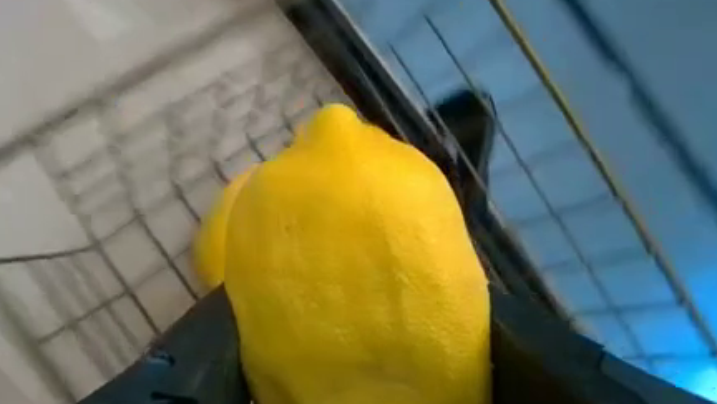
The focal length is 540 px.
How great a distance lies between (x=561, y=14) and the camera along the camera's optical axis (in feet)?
1.63

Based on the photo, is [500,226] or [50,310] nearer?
[50,310]

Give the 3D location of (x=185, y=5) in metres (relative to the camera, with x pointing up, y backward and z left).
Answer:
(0.114, -0.310, 0.102)

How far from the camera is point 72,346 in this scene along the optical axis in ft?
0.82

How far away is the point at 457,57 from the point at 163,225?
9.09 inches

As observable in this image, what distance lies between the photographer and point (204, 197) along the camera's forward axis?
0.29 meters

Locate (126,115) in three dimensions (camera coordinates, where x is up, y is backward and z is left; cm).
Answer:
(4.7, -28.4, 12.6)

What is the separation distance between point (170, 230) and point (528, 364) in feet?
0.79

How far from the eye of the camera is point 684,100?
1.778 ft

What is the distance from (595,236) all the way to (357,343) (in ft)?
1.19

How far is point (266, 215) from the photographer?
0.09 m

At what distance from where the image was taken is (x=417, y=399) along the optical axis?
0.08 metres

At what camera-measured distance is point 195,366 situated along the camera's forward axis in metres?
0.07

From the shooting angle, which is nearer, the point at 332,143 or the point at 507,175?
the point at 332,143

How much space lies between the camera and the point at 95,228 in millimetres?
267

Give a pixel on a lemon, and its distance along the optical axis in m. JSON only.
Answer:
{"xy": [354, 311], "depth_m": 0.080}

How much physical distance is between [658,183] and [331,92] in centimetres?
33.6

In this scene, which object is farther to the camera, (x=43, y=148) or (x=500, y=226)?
(x=500, y=226)
